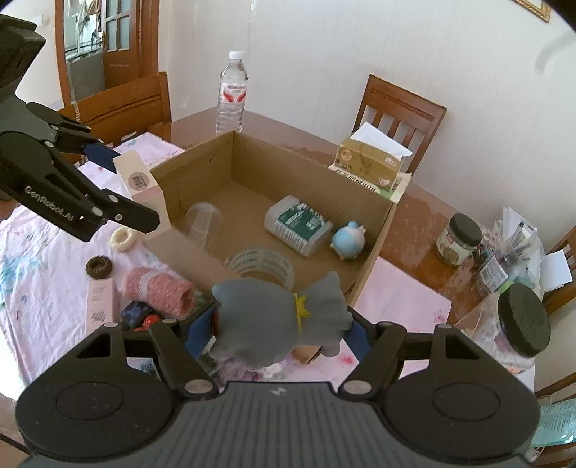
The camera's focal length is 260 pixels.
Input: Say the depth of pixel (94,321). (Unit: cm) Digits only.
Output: 25
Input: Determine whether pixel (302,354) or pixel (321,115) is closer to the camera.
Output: pixel (302,354)
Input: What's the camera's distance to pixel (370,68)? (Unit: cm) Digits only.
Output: 101
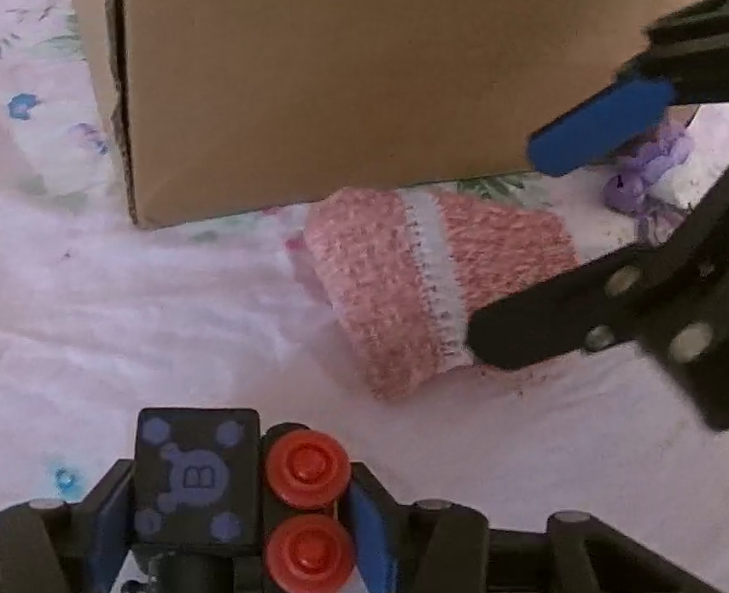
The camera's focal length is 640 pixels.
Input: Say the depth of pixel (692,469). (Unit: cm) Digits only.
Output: 20
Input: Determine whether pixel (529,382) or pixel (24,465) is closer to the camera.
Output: pixel (24,465)
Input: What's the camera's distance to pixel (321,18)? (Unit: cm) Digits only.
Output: 17
